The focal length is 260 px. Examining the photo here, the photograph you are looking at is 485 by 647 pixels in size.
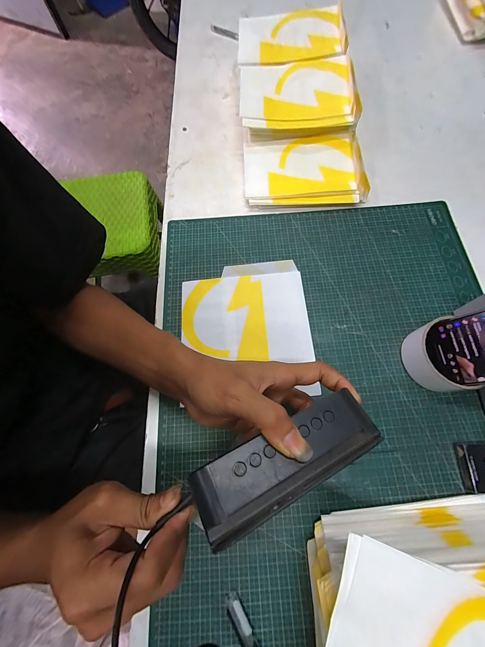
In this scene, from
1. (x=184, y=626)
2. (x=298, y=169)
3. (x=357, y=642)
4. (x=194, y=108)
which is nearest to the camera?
(x=357, y=642)

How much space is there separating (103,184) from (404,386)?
2.840 ft

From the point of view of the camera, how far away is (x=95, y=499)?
0.19 meters

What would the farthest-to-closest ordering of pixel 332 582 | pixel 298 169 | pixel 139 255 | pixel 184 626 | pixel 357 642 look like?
pixel 139 255, pixel 298 169, pixel 184 626, pixel 332 582, pixel 357 642

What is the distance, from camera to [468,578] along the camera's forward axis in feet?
0.63

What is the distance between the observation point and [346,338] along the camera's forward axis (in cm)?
35.1

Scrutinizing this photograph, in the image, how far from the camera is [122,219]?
0.71 m

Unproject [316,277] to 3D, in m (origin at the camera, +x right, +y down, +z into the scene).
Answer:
(0.109, -0.068, 0.385)

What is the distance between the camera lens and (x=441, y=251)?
15.25 inches

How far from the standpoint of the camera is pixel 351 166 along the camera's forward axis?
41.5 cm

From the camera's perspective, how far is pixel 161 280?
1.294 ft

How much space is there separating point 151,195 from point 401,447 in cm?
81.1

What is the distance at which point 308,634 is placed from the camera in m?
0.25

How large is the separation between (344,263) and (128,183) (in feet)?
2.21

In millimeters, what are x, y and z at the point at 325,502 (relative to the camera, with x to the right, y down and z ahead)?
(91, 196, 288)

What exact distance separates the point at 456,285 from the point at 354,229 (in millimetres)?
165

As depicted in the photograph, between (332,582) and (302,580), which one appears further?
(302,580)

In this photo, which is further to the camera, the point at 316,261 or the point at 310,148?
the point at 310,148

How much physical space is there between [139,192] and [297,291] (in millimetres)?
606

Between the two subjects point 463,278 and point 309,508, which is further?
point 463,278

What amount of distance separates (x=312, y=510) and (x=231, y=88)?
29.59 inches

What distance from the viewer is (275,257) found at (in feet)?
1.29

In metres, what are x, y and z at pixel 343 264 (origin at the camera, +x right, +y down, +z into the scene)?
(0.151, -0.089, 0.387)
